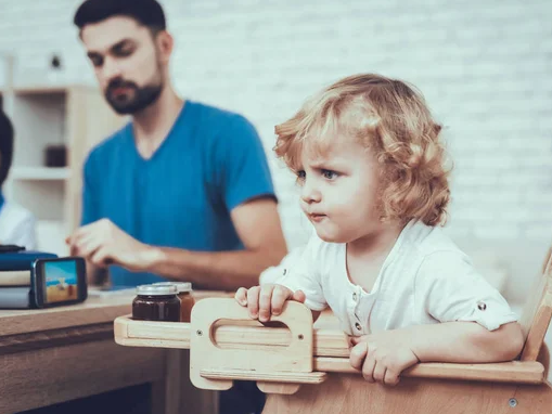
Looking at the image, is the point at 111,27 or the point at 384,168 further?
the point at 111,27

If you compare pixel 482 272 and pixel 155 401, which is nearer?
pixel 155 401

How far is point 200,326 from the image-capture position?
107 cm

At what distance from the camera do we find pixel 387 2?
3858 mm

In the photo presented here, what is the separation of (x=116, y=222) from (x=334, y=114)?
111cm

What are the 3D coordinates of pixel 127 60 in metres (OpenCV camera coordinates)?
(-0.43, -0.43, 2.12)

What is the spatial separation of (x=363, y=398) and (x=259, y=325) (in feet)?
0.68

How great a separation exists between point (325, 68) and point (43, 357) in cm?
298

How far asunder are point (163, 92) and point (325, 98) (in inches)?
40.9

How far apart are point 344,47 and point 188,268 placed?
2.49 metres

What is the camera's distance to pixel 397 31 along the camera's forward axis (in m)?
3.83

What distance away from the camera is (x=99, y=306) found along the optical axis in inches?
54.4

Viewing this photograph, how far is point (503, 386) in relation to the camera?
3.24 ft

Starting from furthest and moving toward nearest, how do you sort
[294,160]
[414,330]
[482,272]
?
[482,272], [294,160], [414,330]

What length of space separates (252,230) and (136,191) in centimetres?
36

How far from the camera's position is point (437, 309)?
110cm

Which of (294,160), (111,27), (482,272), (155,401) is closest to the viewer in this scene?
(294,160)

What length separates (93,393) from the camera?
1413 mm

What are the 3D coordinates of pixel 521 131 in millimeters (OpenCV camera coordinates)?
(1213, -373, 3567)

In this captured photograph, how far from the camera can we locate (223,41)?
431 cm

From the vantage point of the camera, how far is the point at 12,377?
1.24 metres

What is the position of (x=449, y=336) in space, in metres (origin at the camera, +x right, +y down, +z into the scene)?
(0.24, 0.18, 1.01)
